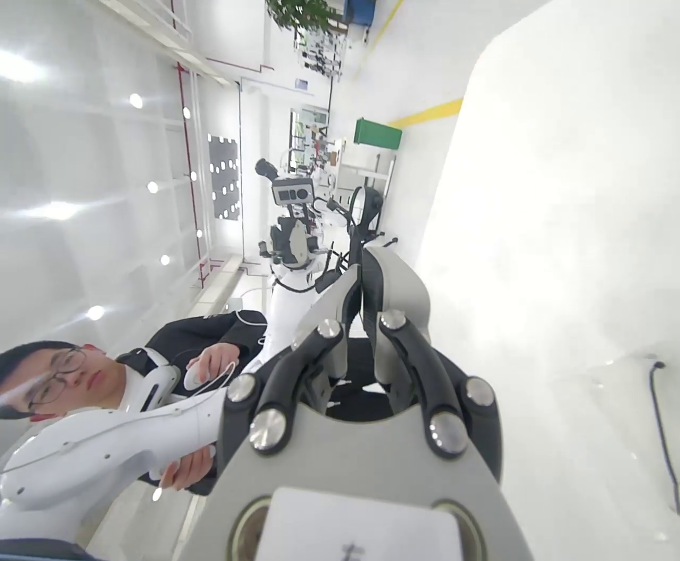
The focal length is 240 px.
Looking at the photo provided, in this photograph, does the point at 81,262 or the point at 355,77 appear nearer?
the point at 81,262

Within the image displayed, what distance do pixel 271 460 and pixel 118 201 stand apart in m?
6.29

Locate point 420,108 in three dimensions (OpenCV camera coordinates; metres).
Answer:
(0.540, -1.388, 2.120)

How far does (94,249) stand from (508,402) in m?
6.01

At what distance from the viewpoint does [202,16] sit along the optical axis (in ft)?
17.10

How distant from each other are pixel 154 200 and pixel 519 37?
22.251ft

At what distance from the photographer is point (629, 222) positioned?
194mm

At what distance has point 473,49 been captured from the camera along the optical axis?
1.48 metres

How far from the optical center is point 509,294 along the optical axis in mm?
295

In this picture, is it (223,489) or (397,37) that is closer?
(223,489)

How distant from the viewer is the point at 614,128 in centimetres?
21.1

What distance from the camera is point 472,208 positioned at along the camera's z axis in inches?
14.88

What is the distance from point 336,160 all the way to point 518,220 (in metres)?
2.59

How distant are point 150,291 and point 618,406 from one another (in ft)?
23.04

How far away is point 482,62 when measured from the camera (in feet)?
1.29

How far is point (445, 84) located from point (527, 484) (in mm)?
2216

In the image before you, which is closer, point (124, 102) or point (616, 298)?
point (616, 298)

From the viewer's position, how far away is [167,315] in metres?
5.70

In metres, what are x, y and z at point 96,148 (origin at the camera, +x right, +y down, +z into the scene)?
(-4.379, -1.890, 3.916)

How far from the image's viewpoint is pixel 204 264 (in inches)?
267.57

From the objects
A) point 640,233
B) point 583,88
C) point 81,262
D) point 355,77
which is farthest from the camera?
point 355,77

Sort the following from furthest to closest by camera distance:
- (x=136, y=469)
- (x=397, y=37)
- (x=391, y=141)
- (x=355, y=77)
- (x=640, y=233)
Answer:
1. (x=355, y=77)
2. (x=397, y=37)
3. (x=391, y=141)
4. (x=136, y=469)
5. (x=640, y=233)

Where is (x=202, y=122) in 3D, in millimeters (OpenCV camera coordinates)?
(-4092, -3617, 6134)
